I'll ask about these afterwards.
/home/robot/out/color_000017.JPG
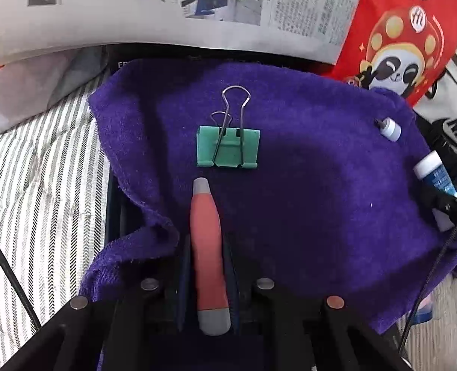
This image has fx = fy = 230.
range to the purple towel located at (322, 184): 17.2 cm.
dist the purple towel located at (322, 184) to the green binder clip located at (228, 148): 8.1 cm.
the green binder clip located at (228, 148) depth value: 15.1 cm.
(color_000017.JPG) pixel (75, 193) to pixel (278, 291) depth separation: 5.8 cm.
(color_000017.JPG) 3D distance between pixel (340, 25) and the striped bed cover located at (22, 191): 29.5 cm.
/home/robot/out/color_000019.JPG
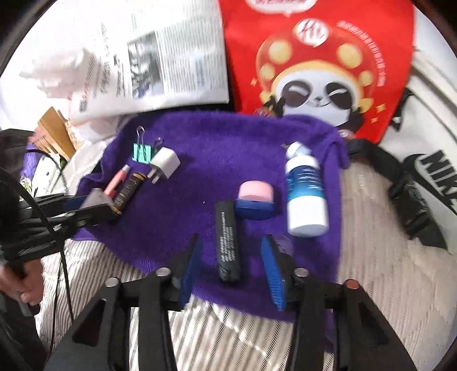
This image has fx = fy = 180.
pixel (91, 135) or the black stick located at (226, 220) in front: The black stick located at (226, 220).
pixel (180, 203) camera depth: 19.5 cm.
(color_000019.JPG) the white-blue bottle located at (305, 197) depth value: 14.2 cm.
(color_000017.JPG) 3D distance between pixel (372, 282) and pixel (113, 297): 17.5 cm.
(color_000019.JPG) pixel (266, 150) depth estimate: 22.0 cm.
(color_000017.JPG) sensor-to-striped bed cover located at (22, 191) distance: 11.8 cm.
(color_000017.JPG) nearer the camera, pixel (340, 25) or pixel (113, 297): Pixel (113, 297).
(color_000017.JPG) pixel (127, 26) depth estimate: 8.4 cm.
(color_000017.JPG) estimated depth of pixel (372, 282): 14.3 cm.
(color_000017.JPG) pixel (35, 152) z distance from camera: 13.5 cm.
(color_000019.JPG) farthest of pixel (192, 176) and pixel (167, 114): Pixel (167, 114).
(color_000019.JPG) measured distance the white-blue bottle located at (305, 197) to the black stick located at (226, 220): 7.6 cm.
